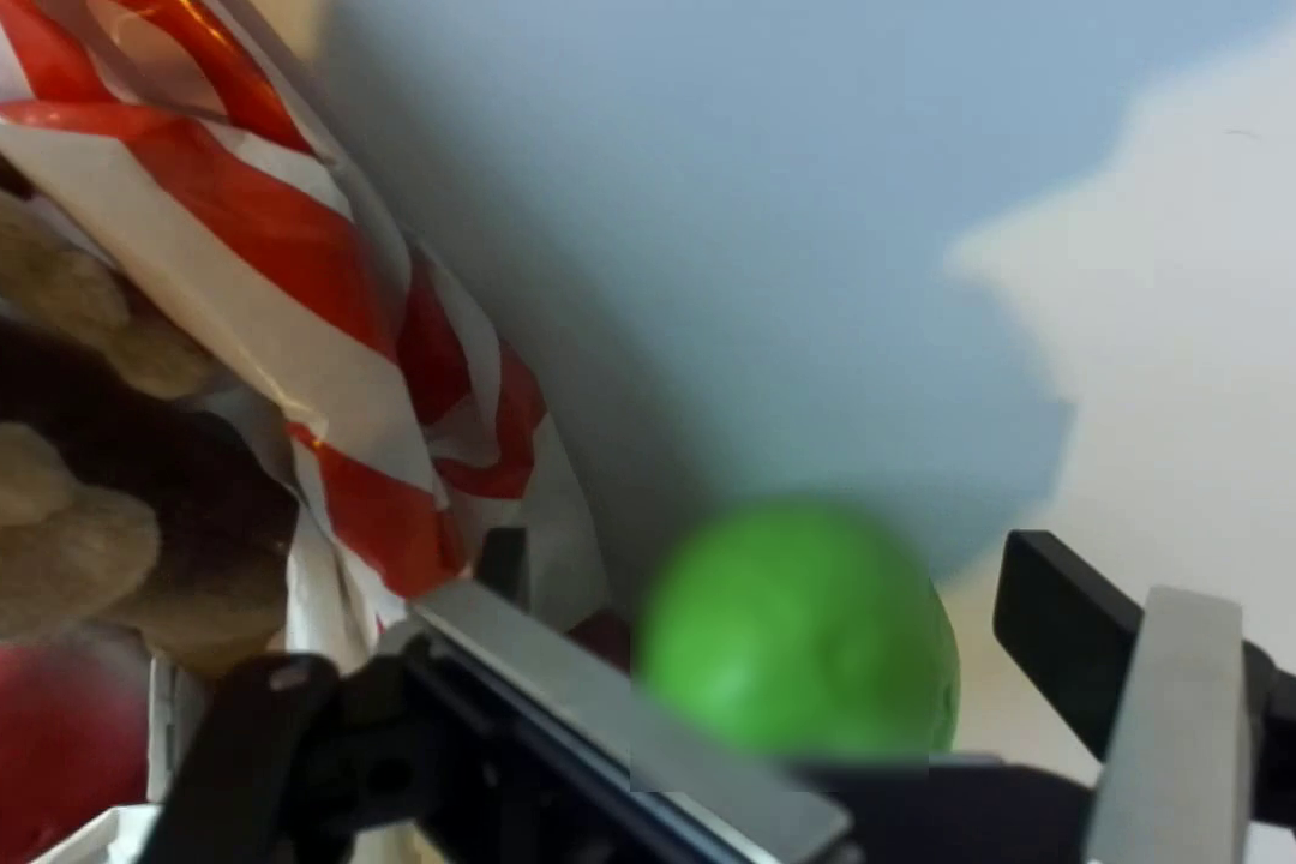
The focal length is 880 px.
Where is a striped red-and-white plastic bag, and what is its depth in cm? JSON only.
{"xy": [237, 216], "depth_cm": 16.0}
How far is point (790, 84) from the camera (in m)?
0.197
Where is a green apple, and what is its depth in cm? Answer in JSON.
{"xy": [803, 636], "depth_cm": 18.5}
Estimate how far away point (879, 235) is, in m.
0.209
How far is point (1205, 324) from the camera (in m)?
0.212
